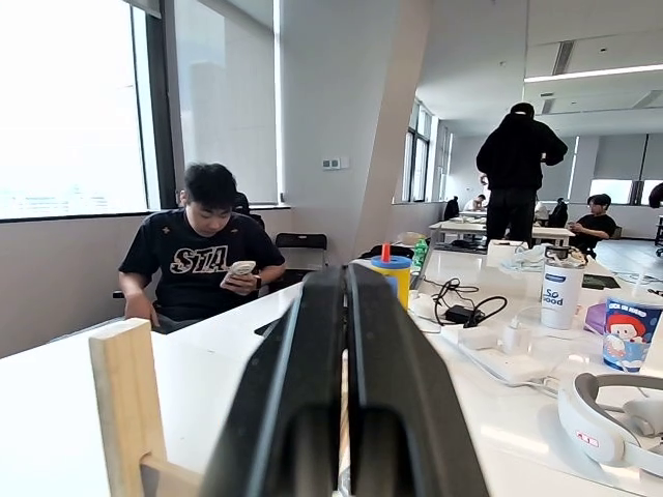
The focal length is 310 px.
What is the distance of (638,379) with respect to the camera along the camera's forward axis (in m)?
0.482

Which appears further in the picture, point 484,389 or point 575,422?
point 484,389

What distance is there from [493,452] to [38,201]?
2.069 meters

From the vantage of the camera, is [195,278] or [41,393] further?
[195,278]

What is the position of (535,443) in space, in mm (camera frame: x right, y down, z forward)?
(274, 253, 438)

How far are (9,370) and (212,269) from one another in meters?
0.623

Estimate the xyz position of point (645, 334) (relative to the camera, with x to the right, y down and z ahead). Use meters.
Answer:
(0.583, 0.138, 0.589)

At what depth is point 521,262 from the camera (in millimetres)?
1521

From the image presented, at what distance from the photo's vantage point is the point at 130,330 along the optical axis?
23.4cm

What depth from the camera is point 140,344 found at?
0.240 meters

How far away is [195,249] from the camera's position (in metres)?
1.126

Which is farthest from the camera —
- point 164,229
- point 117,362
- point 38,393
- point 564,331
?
point 164,229

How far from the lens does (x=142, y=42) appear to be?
6.039 ft

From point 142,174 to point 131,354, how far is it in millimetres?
2135

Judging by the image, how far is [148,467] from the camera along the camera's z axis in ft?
0.754

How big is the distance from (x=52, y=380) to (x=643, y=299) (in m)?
1.105

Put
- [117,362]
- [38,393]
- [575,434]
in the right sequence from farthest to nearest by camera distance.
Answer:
[38,393], [575,434], [117,362]

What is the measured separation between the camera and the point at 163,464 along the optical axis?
0.766ft

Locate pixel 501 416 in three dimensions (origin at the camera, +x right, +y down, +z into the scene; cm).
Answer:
(25.6, 24.1, 49.2)

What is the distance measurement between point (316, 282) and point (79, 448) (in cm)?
52.7

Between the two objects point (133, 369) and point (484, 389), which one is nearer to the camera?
point (133, 369)

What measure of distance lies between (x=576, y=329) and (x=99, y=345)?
995 millimetres

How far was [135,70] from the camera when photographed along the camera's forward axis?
186.9 centimetres
